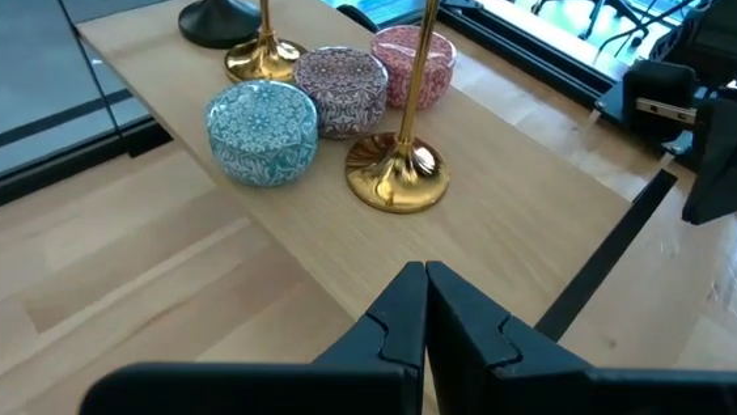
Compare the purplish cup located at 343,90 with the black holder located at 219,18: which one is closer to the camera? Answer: the purplish cup
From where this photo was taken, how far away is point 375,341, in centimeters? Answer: ~6.4 centimeters
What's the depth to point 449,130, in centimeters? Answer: ~30.8 centimeters
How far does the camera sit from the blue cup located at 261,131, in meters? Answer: ~0.228 meters
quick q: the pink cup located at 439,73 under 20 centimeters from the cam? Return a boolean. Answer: false
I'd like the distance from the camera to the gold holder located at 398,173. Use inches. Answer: ~10.0 inches
